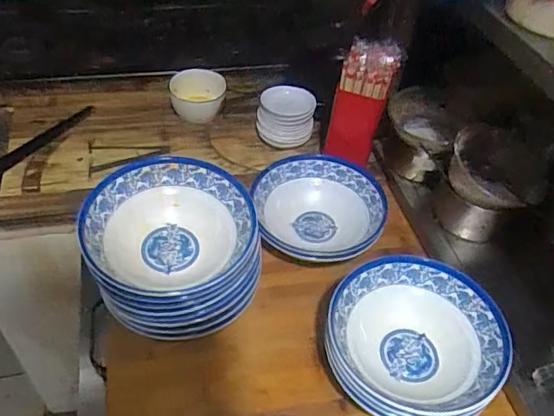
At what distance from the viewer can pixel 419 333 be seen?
24.62 inches

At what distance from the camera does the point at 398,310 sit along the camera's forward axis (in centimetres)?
63.1

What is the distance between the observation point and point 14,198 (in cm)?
77.1

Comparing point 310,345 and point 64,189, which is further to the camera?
point 64,189

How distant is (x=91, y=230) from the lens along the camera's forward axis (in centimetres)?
56.8

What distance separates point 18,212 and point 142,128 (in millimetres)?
252

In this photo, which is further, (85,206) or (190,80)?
(190,80)

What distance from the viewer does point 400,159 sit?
0.860m

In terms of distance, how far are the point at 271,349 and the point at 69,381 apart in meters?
0.770

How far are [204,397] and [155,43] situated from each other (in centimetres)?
81.2

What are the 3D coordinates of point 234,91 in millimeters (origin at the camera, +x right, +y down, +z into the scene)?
(-86, -233, 1019)

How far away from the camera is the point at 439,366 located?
59.2cm

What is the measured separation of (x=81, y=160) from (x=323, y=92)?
1.761ft

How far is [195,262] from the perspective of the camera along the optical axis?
609 mm

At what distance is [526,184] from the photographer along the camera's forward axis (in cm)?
76.9

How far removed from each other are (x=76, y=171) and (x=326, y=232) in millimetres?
415

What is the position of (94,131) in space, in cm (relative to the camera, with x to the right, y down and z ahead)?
(-31.7, -13.2, 88.0)

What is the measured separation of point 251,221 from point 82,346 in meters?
0.735

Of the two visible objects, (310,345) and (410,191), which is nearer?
(310,345)

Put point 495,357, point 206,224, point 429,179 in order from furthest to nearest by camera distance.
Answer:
point 429,179 > point 206,224 > point 495,357

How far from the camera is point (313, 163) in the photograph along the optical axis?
31.34 inches

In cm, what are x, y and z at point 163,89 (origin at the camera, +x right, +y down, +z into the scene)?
(-21.3, -22.2, 95.3)

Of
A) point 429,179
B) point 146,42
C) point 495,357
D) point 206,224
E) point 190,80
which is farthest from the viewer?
point 146,42
